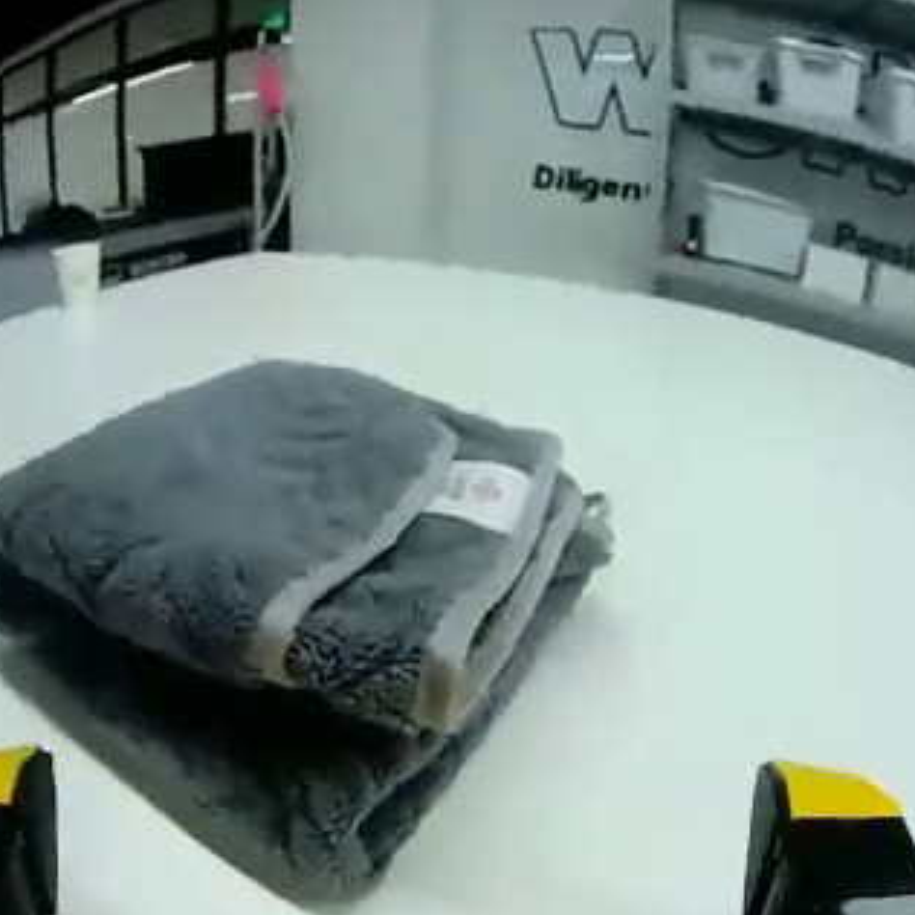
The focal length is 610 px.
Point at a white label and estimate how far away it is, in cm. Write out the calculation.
Location: (485, 496)
Endpoints: (447, 483), (522, 505)
Size in the image = sqrt((522 - 447)^2 + (505 - 483)^2) = 78 px
Real size: about 2.5 cm
Depth = focal length * real size / size in the image = 610 * 2.5 / 78 = 19.6 cm
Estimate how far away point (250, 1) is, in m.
2.752
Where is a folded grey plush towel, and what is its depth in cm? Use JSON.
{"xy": [293, 592], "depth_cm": 13.2}
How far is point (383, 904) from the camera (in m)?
0.131
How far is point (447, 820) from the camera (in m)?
0.154
